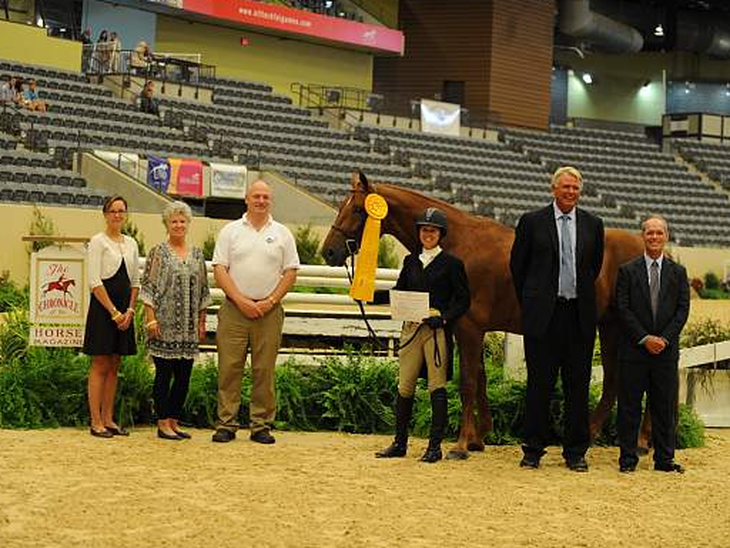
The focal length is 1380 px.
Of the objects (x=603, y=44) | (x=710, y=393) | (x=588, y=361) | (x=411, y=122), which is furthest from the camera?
(x=603, y=44)

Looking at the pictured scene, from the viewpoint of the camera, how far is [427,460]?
8.99m

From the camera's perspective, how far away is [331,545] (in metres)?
6.32

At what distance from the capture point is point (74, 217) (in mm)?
24011

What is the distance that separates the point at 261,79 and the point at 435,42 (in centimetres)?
687

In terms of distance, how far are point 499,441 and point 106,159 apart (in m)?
18.7

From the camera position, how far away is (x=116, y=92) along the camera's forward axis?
34597 mm

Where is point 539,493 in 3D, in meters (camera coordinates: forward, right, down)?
(8.04, 1.02, 1.27)

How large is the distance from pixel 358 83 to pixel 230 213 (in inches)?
631

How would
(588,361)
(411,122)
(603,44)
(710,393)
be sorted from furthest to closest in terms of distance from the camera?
(603,44), (411,122), (710,393), (588,361)

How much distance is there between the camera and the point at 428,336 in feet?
30.2

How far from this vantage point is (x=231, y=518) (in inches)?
270

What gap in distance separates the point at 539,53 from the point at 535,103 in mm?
1694

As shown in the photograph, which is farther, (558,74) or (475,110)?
(558,74)

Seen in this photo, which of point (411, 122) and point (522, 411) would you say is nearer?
point (522, 411)

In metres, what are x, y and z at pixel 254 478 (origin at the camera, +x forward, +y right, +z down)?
(8.05, -0.64, 1.19)

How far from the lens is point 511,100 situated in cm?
4629

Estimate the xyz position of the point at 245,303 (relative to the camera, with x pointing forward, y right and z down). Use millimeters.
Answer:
(9598, -825, 203)

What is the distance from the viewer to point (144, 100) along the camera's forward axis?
112 feet

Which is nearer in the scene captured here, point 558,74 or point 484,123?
point 484,123

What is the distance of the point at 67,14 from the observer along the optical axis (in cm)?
3648

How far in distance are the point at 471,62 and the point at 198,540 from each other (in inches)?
1581

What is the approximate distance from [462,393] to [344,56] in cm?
3610
